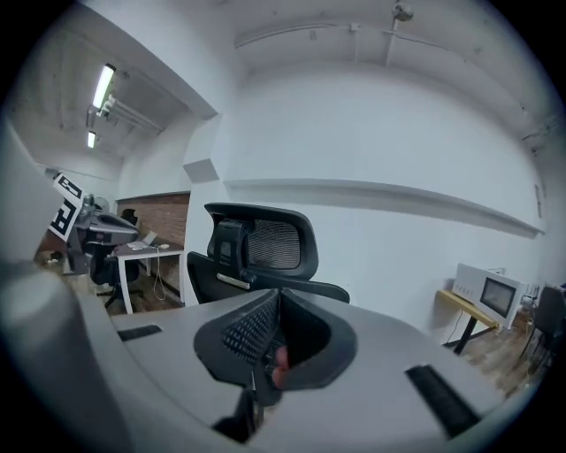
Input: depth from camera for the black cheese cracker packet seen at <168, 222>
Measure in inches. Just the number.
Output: no black cheese cracker packet visible
Input: Work out how far point <340, 225> is from the camera's viewpoint. Measure in inches. Just the number.
Output: 38.6
Input: depth from camera for the chair seen at <261, 243>
Measure in inches. Just the number.
Output: 12.3
Input: I'd like the distance from the camera to point <332, 276>. Measure in inches. Just the number.
Output: 38.3
